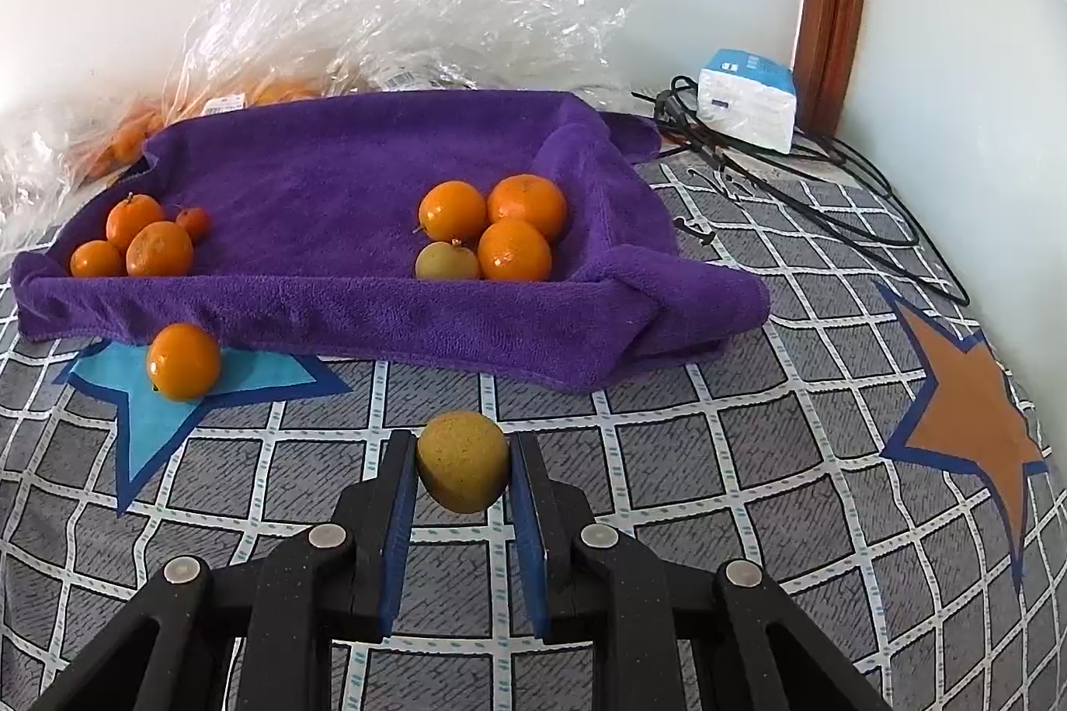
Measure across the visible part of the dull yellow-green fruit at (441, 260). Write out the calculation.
Real span ≈ 2.6 cm
Edges: (415, 260), (477, 260)
Apparent span = 477 − 415 = 62 px
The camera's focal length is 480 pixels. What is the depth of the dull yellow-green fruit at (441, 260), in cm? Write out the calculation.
Depth = focal length × real span / apparent span = 480 × 2.6 / 62 = 20.1 cm
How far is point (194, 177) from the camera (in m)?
0.319
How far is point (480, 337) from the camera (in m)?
0.179
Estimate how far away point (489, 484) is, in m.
0.107
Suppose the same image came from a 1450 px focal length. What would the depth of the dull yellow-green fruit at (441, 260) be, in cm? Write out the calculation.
Depth = focal length × real span / apparent span = 1450 × 2.6 / 62 = 60.8 cm
